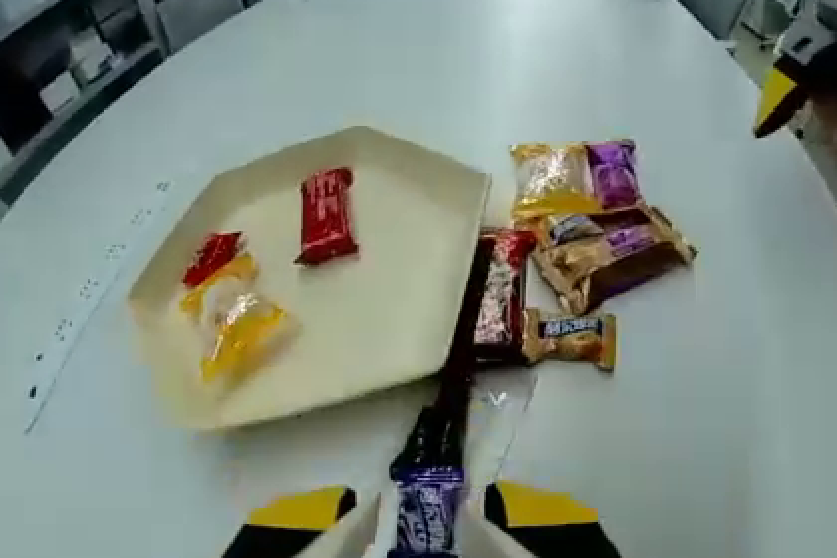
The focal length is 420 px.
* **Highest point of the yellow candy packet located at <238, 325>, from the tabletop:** 25 mm.
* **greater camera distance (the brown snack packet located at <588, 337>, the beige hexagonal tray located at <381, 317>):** The beige hexagonal tray.
